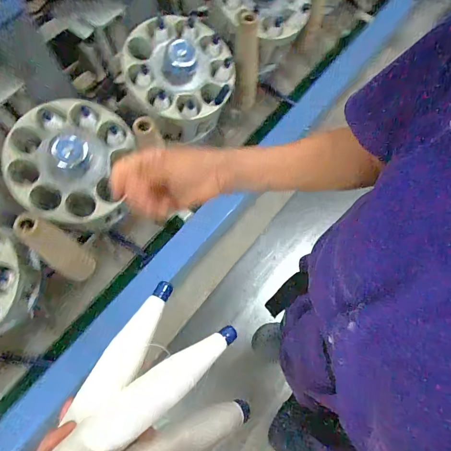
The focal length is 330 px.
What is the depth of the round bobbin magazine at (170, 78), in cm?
70.8
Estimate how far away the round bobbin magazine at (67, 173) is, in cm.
62.9
